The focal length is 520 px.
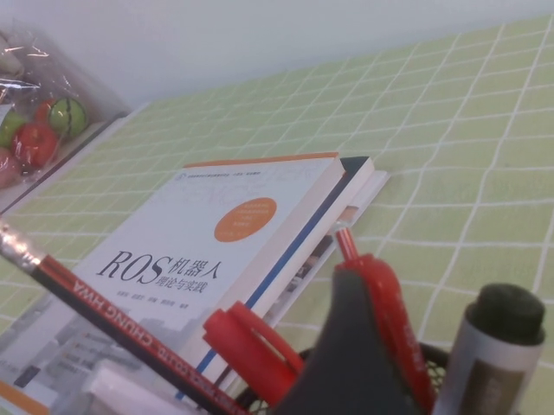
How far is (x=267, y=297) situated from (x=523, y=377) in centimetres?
23.7

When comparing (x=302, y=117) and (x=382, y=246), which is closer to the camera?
(x=382, y=246)

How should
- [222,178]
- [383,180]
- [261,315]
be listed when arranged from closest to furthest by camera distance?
[261,315]
[383,180]
[222,178]

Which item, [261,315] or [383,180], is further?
[383,180]

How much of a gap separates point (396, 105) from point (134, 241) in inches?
11.40

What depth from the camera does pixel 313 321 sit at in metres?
0.321

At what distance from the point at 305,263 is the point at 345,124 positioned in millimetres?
225

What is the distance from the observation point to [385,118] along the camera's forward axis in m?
0.516

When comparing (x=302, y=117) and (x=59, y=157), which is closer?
(x=302, y=117)

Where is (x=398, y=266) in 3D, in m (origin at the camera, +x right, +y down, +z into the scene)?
(0.081, 0.034, 0.330)

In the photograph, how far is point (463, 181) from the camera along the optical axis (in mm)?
376

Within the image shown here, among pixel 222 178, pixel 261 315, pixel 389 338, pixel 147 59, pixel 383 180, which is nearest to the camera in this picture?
pixel 389 338

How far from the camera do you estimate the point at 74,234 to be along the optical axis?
1.993ft

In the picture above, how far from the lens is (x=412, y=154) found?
1.431ft

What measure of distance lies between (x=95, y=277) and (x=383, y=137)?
0.278 meters

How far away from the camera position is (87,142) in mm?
984

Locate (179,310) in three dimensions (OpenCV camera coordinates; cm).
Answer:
(-5.6, 6.0, 32.4)

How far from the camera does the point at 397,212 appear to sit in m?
0.379

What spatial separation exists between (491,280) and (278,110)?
0.428m

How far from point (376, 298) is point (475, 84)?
419 mm

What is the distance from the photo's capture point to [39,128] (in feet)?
3.270

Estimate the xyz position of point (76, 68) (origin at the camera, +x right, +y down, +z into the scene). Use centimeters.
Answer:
(-39.5, -29.7, 107.8)

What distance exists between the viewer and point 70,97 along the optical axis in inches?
43.84
